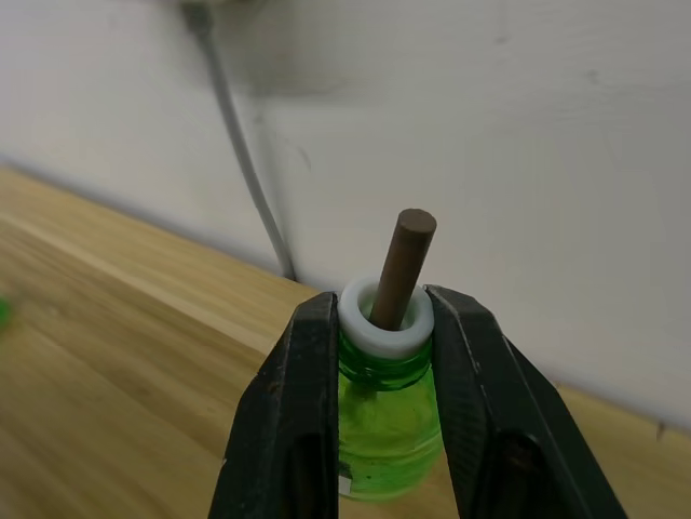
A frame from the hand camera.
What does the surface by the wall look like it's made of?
Wood or wood-look laminate
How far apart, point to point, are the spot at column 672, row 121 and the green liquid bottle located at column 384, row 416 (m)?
0.164 m.
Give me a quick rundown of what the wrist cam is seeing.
A black two-finger gripper is closed around the neck of a small green, see-through bottle with a white ring at the top and a brown stick poking out. Behind it is a wood-grain surface against a plain pale wall. A grey cable runs down the wall to the surface.
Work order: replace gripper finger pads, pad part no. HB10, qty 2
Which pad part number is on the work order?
The pad part number is HB10.
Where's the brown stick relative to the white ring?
The brown stick is poking up through the middle of the white ring.
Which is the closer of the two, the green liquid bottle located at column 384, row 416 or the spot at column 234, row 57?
The green liquid bottle located at column 384, row 416.
